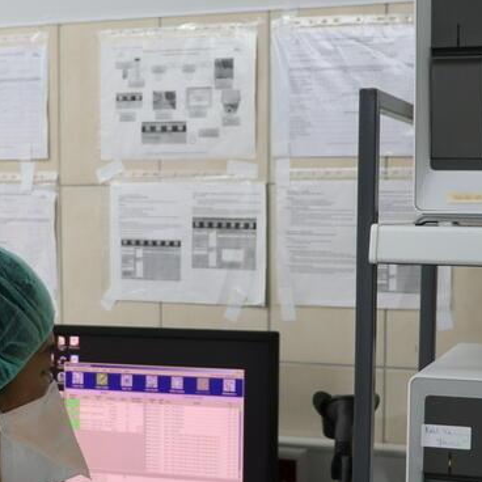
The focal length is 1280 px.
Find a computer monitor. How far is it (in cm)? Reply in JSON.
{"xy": [169, 435], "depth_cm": 202.1}
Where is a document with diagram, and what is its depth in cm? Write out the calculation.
Location: (189, 242)
Edge pixels: (109, 240), (265, 244)
Span in the image = √((265 - 109)² + (244 - 240)²) = 156 px
Actual span ≈ 27.4 cm
Depth = focal length × actual span / span in the image = 1280 × 27.4 / 156 = 224.8 cm
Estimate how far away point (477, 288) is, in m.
2.077
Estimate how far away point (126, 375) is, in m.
2.036
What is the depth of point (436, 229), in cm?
156.4
